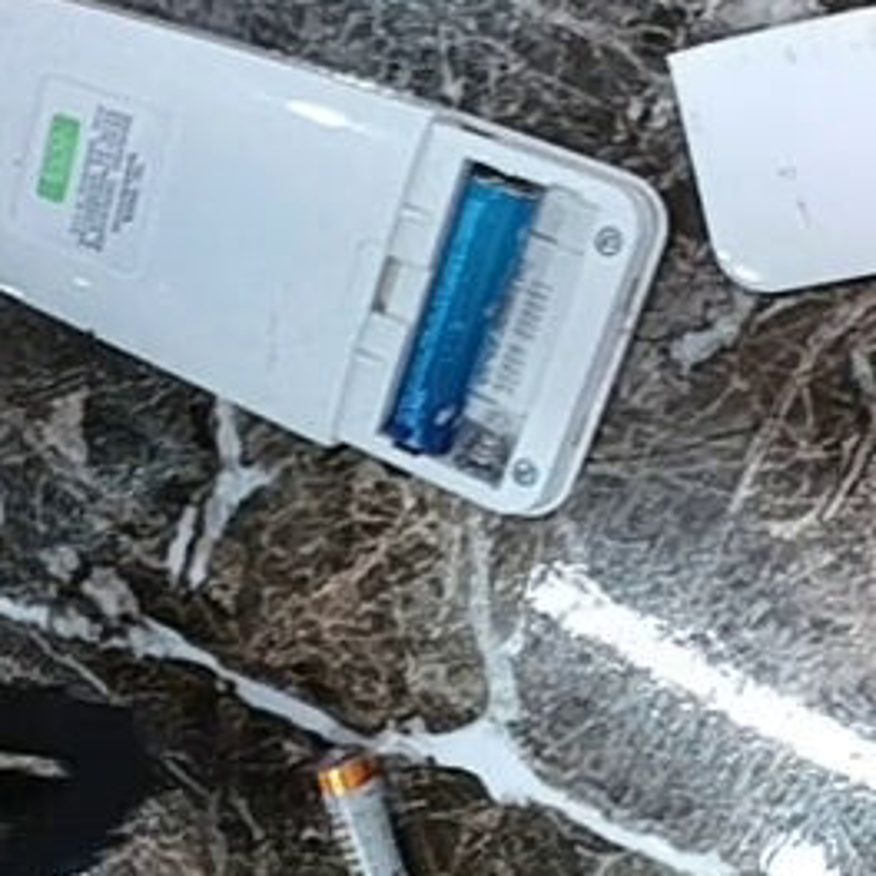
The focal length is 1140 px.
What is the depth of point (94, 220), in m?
0.183
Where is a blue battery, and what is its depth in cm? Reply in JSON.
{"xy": [496, 210], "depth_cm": 15.9}
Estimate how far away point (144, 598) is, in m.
0.219
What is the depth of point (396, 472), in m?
0.191
